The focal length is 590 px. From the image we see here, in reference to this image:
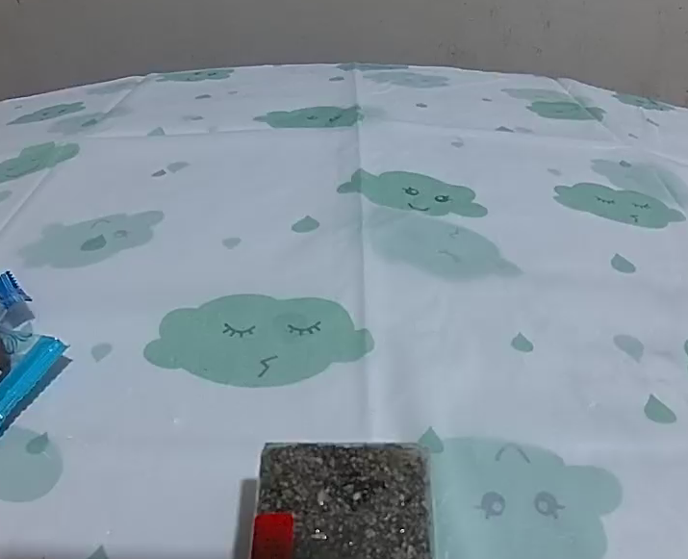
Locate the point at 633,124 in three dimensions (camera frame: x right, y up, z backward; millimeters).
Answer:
(212, 128, -398)

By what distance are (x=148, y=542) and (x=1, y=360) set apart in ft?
0.257

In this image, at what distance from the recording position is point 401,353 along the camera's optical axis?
18.2cm

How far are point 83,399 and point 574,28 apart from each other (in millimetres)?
1144

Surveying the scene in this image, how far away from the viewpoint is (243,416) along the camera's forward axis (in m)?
0.160

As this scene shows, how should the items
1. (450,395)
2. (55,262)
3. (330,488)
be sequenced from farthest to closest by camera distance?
(55,262) → (450,395) → (330,488)

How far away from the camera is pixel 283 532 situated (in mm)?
101

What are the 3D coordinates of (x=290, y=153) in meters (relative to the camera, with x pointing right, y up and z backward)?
(-0.028, 0.068, -0.311)

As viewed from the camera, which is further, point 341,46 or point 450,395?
point 341,46

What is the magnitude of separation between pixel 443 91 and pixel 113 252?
27.5 centimetres

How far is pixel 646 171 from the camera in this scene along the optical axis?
321 mm

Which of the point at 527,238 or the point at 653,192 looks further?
the point at 653,192

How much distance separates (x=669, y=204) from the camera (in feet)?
0.942

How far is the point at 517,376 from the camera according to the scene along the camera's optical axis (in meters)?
0.175

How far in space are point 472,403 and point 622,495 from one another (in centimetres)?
5.0

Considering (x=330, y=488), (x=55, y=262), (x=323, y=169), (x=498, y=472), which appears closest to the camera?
(x=330, y=488)

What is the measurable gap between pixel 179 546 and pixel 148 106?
350 millimetres

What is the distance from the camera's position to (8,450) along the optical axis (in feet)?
0.491

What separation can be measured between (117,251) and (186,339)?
0.235 ft

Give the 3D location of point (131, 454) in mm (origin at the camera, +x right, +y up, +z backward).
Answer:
(-59, -46, -149)

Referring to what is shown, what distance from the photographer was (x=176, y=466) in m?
0.146

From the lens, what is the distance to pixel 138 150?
328 millimetres
